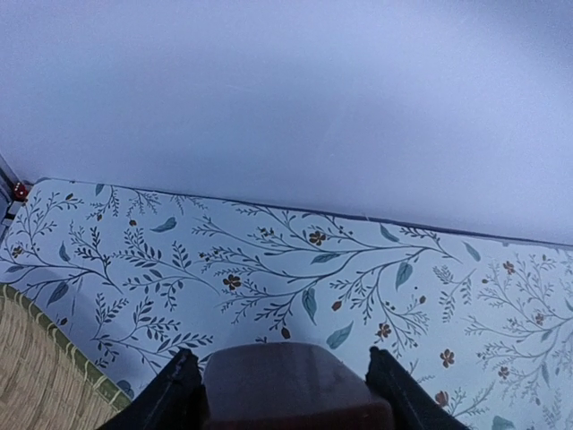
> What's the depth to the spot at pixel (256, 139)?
Around 25.3 centimeters
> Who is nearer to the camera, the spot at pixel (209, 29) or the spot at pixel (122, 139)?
The spot at pixel (209, 29)
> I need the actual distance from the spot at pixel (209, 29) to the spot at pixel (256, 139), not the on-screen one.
Around 10.2 centimeters
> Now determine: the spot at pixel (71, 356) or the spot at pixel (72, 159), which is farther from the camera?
The spot at pixel (72, 159)
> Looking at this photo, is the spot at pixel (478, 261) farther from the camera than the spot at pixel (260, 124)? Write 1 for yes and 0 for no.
1
